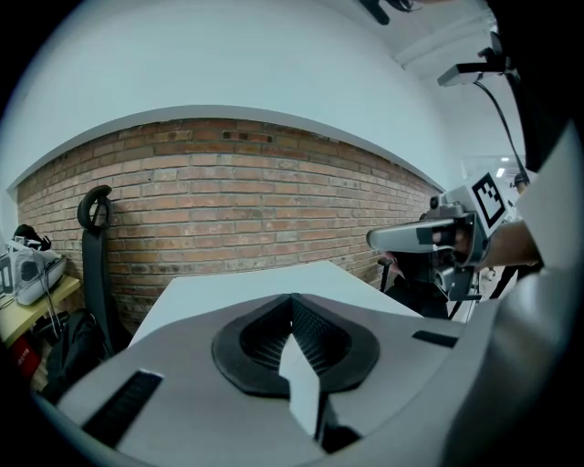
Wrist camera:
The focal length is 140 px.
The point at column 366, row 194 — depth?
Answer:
about 0.814 metres
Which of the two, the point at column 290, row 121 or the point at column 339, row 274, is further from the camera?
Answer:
the point at column 339, row 274
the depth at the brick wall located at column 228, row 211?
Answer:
about 0.547 metres
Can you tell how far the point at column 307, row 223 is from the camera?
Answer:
about 0.687 metres
